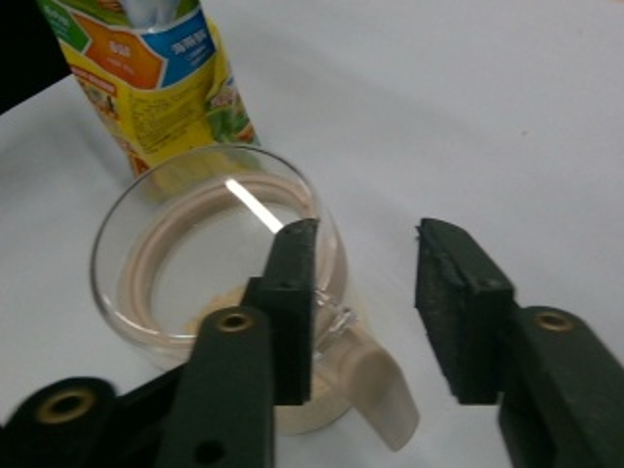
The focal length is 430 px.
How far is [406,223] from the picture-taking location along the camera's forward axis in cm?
24.7

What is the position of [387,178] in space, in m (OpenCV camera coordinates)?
(0.049, -0.036, 0.272)

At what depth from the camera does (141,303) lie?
153 millimetres

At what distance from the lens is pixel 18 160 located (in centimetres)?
40.4

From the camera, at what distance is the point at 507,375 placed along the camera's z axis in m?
0.073

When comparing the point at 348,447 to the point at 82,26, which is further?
the point at 82,26

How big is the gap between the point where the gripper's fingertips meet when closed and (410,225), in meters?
0.141

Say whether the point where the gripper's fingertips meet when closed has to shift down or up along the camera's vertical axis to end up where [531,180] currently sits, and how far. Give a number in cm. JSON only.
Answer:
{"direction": "up", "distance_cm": 3.8}

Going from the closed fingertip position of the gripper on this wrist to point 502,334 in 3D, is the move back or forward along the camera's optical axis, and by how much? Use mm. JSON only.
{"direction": "back", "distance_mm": 38}

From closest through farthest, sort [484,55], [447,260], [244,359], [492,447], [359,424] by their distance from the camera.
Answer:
1. [244,359]
2. [447,260]
3. [492,447]
4. [359,424]
5. [484,55]

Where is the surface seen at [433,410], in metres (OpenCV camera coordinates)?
(0.054, 0.078, 0.184)

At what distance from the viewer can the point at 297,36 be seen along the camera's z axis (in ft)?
1.331

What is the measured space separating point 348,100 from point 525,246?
17.9cm

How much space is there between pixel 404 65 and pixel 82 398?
336mm

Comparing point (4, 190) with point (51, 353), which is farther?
point (4, 190)

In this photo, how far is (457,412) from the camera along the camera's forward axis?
0.592 feet

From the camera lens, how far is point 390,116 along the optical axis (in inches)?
12.05

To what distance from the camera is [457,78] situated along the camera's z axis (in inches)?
12.24

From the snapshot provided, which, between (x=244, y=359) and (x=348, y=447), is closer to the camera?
(x=244, y=359)

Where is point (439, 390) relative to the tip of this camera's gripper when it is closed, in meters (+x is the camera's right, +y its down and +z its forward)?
(0.043, 0.064, 0.076)

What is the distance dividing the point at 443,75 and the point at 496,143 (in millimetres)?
85

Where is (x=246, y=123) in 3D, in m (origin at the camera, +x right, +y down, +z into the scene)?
(-0.044, -0.076, 0.295)

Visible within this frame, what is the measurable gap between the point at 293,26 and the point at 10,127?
0.307 meters

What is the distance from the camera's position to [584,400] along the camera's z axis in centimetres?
5.2

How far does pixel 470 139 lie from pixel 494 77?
0.067 m

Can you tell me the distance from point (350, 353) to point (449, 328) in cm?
3.7

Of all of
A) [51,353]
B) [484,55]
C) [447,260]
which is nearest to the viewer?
[447,260]
